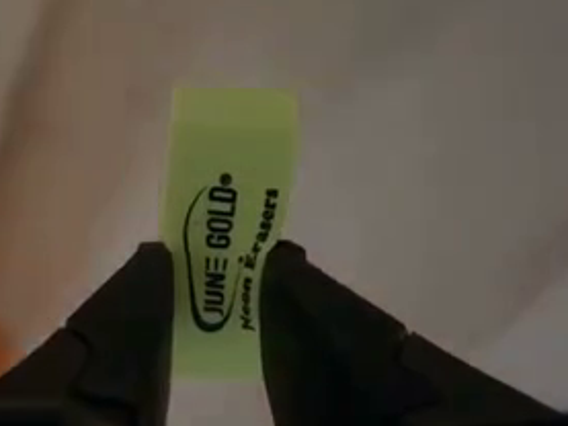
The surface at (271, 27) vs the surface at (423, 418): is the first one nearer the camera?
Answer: no
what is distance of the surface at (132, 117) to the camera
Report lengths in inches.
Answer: 6.4 inches
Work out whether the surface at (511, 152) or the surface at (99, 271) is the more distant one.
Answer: the surface at (99, 271)
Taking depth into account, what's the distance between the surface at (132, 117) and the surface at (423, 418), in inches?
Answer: 4.8 inches
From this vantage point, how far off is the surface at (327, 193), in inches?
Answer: 6.6 inches
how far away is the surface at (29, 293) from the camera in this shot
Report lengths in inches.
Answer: 7.9 inches
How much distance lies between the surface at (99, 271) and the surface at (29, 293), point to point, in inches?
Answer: 1.1 inches
